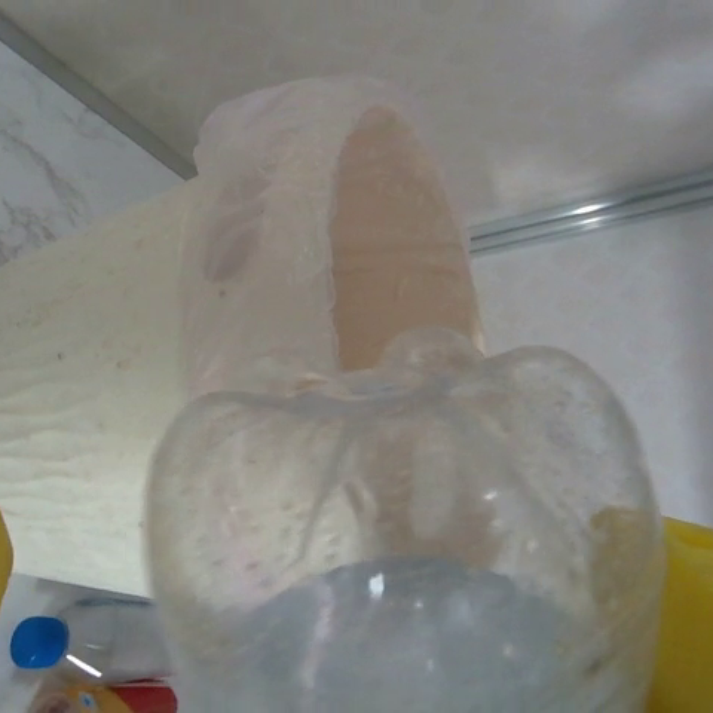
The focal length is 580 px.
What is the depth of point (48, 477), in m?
0.261
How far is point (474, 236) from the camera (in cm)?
82.1
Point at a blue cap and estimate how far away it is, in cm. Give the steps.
Position in the image: (40, 637)
Edges: (11, 643), (67, 643)
Size in the image = 67 − 11 = 56 px
True size ≈ 3.5 cm
Distance from the camera = focal length × true size ÷ size in the image = 580 × 3.5 ÷ 56 = 36.2 cm
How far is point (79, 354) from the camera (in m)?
0.246
